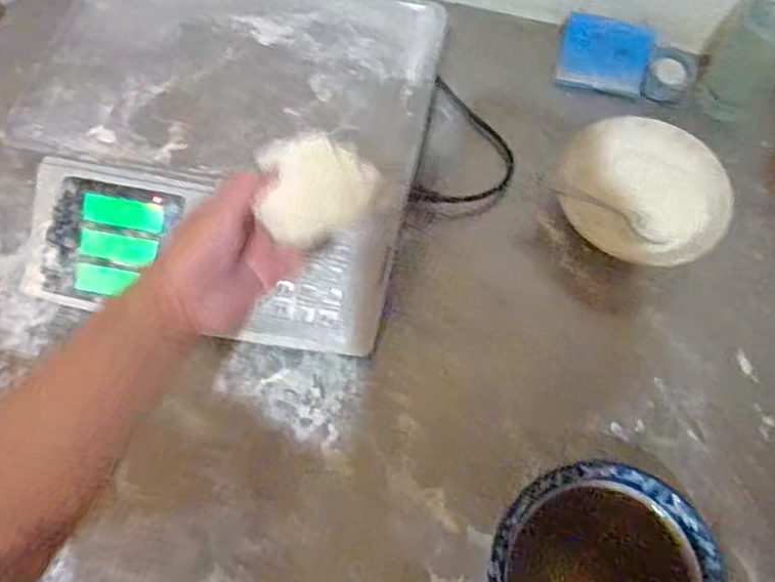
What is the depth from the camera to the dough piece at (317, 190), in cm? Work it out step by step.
Opposite edges: (257, 194), (377, 194)
Real size across the view: about 7.5 cm
Size in pixels = 377 - 257 = 120 px
Focal length: about 630 px
Distance from the camera = focal length * real size / size in pixels = 630 * 7.5 / 120 = 39.4 cm
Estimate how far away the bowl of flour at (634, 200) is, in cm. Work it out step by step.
Opposite edges: (556, 191), (734, 191)
Real size across the view: about 18.0 cm
Size in pixels = 734 - 556 = 178 px
Distance from the camera = focal length * real size / size in pixels = 630 * 18.0 / 178 = 63.7 cm
